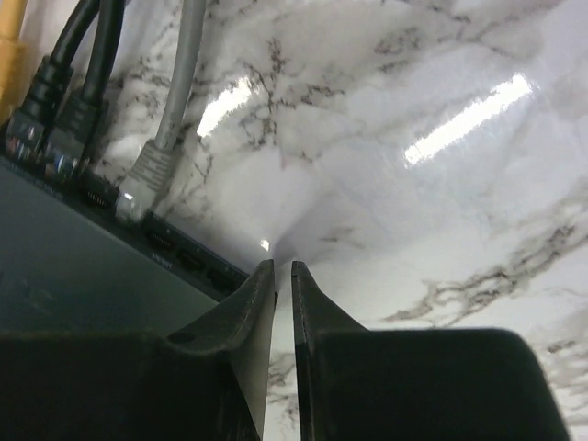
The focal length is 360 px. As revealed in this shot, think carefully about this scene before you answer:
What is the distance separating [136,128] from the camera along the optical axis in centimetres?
13.7

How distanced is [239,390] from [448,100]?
109 mm

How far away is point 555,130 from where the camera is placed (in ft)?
0.398

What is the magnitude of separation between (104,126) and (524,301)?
186mm

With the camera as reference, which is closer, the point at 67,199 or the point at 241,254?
the point at 67,199

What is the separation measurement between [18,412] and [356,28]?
0.401ft

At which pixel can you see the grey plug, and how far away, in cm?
[145,179], 13.3 cm

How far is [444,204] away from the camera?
138 mm

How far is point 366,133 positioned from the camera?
0.422 feet

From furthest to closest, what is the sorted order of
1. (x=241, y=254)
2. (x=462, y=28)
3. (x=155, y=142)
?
1. (x=241, y=254)
2. (x=155, y=142)
3. (x=462, y=28)

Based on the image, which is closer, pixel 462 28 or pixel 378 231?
pixel 462 28

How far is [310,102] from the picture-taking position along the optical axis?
0.126m

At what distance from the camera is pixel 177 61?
0.391 ft

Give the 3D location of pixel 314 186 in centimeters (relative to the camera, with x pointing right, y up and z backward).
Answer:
(0.7, 1.4, -14.0)

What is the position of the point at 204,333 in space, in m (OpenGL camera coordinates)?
(-0.020, -0.024, -0.078)

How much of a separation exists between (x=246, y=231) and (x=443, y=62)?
9.5 centimetres

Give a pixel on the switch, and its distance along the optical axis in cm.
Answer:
(74, 266), 13.4 cm

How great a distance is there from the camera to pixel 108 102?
133 mm

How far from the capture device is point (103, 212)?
0.135 meters
